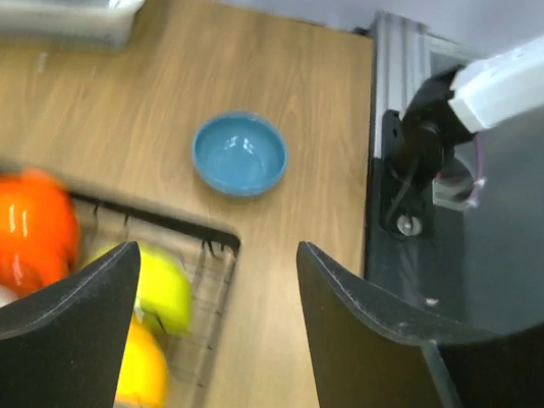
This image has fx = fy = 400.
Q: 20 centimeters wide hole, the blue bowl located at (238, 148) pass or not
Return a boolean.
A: True
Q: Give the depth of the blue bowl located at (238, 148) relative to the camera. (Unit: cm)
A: About 52.8 centimeters.
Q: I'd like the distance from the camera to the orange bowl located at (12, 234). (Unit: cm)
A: About 33.7 centimeters from the camera.
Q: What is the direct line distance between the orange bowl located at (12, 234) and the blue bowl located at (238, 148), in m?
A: Roughly 0.290 meters in a straight line.
